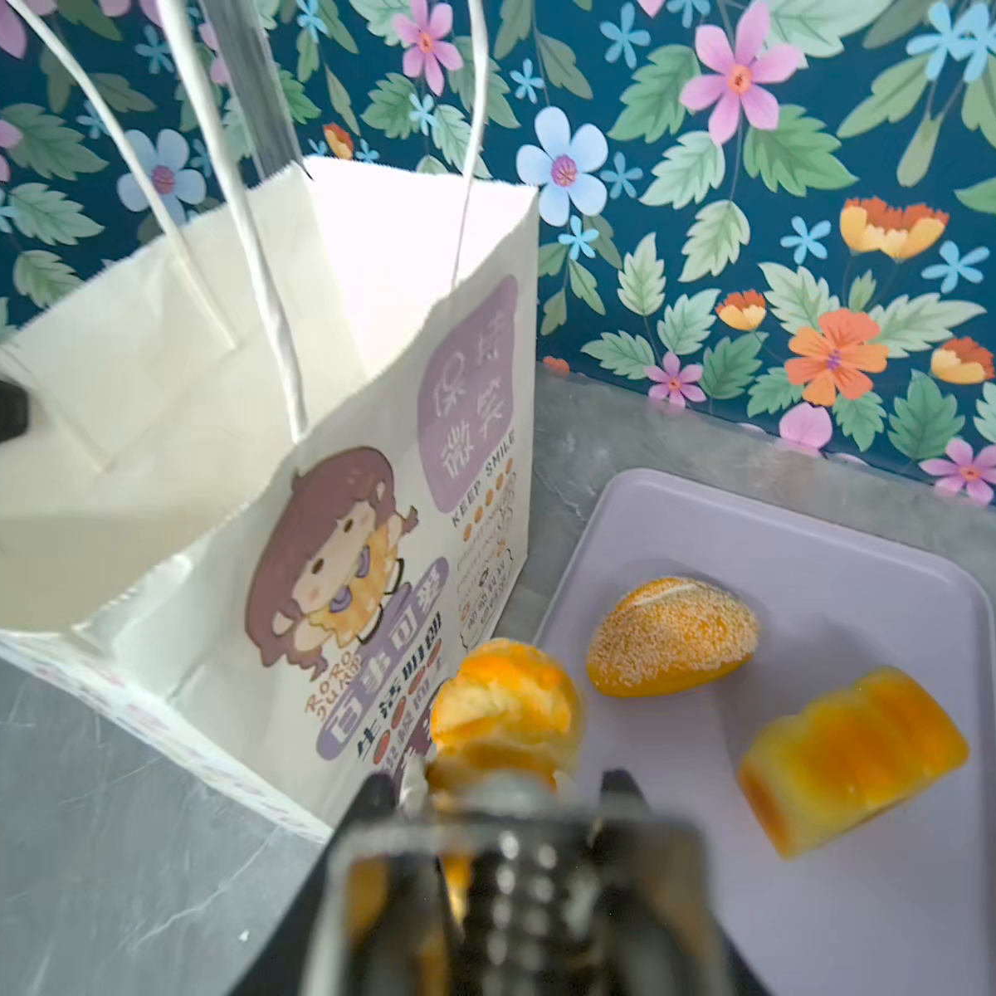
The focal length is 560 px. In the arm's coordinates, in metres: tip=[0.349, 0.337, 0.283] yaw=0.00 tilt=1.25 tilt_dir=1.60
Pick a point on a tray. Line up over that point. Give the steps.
Tray: pixel (885, 918)
Where the gripper would land: (541, 977)
Offset right in the picture ≈ 0.175 m
Offset up in the picture ≈ 0.018 m
Picture right, in the arm's axes = (cos(yaw), sin(yaw)) = (cos(0.00), sin(0.00)) = (1.000, 0.000)
Picture up, in the arm's axes = (-sin(yaw), cos(yaw)) = (0.000, 1.000)
Move = offset right × picture right + offset up × picture up = 0.175 × (1.000, 0.000) + 0.018 × (0.000, 1.000) = (0.175, 0.018) m
Goal = tip + move = (0.349, 0.337) + (0.175, 0.018) = (0.524, 0.355) m
Distance to move = √(0.175² + 0.018²) = 0.176 m
Lined up already (within 0.02 m)? 0.176 ≥ 0.02, so no
